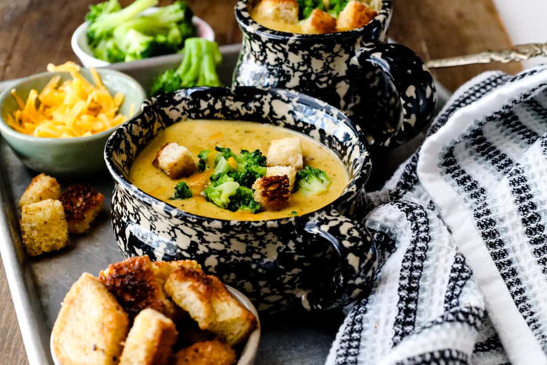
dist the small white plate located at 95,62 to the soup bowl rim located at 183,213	11.9 inches.
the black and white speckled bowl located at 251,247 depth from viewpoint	17.9 inches.
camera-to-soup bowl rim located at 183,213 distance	17.5 inches.
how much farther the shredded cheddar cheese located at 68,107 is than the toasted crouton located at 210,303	6.9 inches.
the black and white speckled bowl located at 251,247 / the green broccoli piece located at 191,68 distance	8.9 inches.
